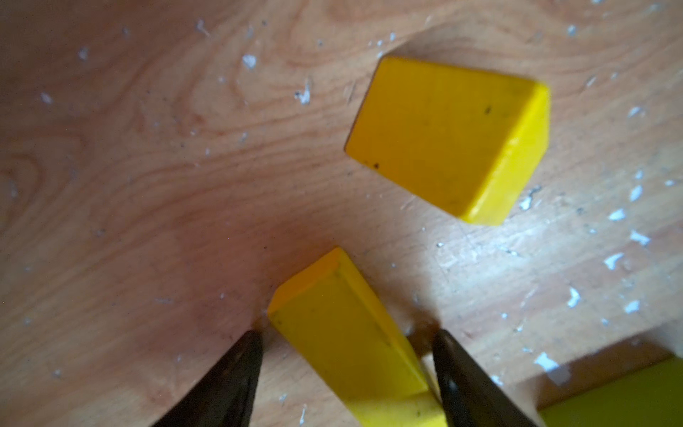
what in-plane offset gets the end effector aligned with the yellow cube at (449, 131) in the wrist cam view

Right: 1.0 inches, up: 3.0 inches

